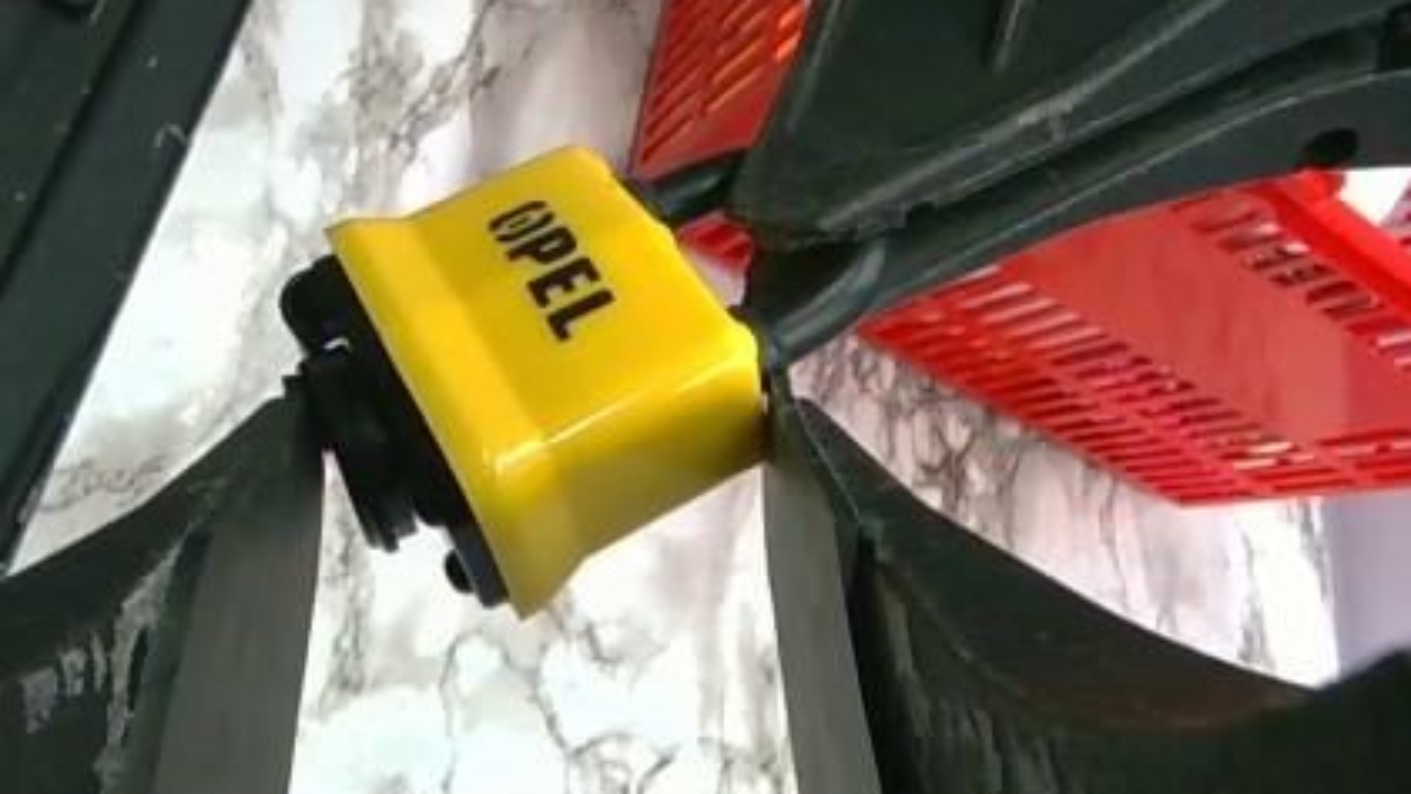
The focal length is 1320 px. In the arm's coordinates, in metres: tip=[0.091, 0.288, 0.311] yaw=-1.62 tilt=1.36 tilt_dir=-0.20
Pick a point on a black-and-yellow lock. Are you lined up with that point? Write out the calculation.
Black-and-yellow lock: pixel (527, 373)
Spot straight below the gripper: (545, 435)
Error right in the image ≈ -0.010 m
Error up in the image ≈ 0.001 m
Image right, in the arm's axes = (cos(yaw), sin(yaw)) = (cos(-1.62), sin(-1.62)) = (-0.049, -0.999)
Image up, in the arm's axes = (-sin(yaw), cos(yaw)) = (0.999, -0.049)
Move = error right · image right + error up · image up = -0.010 · (-0.049, -0.999) + 0.001 · (0.999, -0.049) = (0.001, 0.010) m
New position = tip + move = (0.091, 0.288) + (0.001, 0.010) = (0.092, 0.298) m
Length of the move = √(0.001² + 0.010²) = 0.010 m
Lined up (within 0.02 m)? 0.010 < 0.02, so yes
